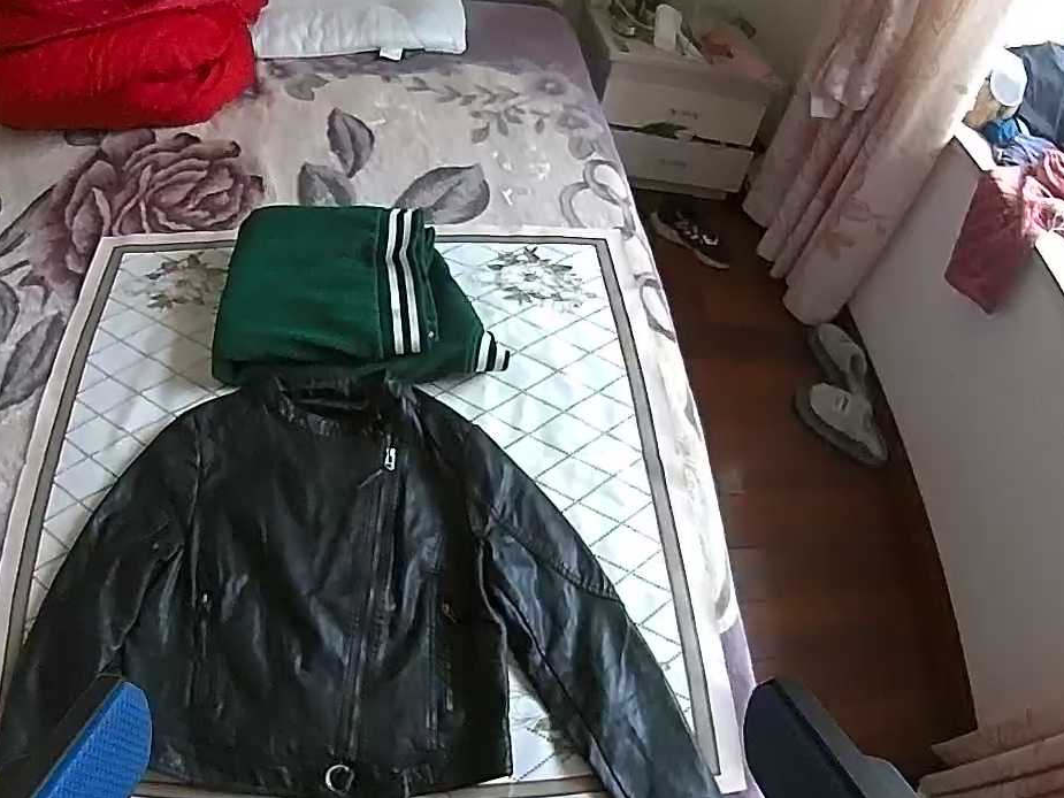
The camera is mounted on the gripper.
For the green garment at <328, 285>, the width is 321 millimetres.
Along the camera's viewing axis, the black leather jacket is 777 millimetres out.
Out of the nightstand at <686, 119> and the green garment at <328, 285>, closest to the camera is the green garment.
